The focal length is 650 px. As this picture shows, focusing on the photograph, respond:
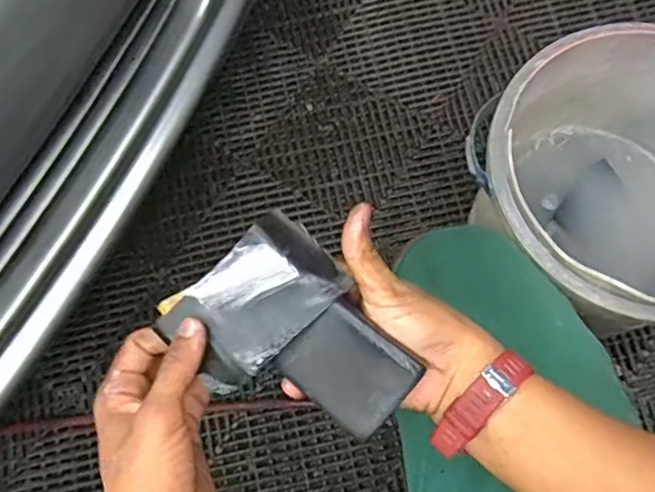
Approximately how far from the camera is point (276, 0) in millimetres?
1034

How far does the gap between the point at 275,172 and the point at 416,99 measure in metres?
0.241

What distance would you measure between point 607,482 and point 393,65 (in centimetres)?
75.5

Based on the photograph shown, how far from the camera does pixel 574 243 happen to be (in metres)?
0.807

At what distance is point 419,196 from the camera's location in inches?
36.95

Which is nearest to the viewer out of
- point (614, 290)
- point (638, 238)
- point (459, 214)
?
point (614, 290)

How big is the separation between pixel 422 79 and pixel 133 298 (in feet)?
1.743

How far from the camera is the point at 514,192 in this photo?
1.937 feet

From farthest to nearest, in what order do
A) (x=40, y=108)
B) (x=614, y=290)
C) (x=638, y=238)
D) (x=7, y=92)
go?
(x=638, y=238), (x=614, y=290), (x=40, y=108), (x=7, y=92)

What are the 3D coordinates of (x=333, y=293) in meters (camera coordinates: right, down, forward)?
(0.004, 0.030, 0.413)

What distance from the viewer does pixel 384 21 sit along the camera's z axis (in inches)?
40.30

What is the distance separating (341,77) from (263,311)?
66.2 centimetres

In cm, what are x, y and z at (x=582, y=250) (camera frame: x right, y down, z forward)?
(31.5, 0.6, 80.7)

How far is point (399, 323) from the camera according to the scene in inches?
15.99

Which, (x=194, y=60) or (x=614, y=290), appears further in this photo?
(x=194, y=60)

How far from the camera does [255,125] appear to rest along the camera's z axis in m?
0.972

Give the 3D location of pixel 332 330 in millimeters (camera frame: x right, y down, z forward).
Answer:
(3, 54, 413)

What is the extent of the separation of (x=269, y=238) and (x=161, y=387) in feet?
0.374

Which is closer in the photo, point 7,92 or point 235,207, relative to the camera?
point 7,92

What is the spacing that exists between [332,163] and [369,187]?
0.209 feet

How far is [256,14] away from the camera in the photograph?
1.028m

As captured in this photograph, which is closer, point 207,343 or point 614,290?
point 207,343

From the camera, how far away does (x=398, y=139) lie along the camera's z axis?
0.965 metres
